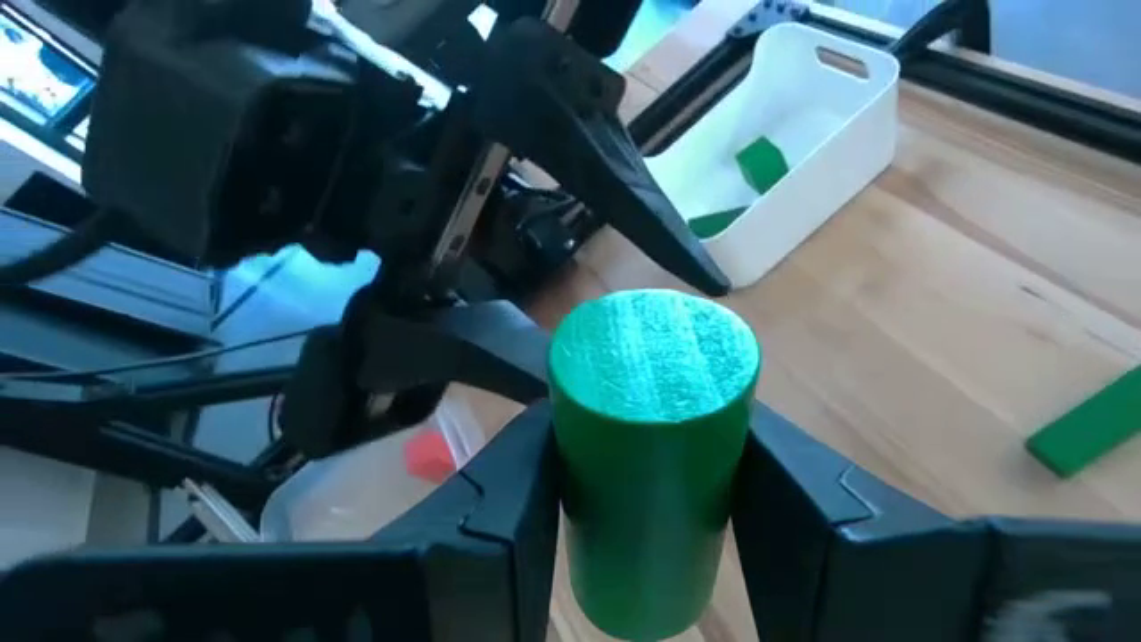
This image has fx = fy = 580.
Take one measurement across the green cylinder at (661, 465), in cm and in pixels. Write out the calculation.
Physical span ≈ 2.5 cm
Opposite edges: (562, 465), (738, 465)
Span in the image = 738 - 562 = 176 px
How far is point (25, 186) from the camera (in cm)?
264.7
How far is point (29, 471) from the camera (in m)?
2.273
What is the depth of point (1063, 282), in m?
0.358
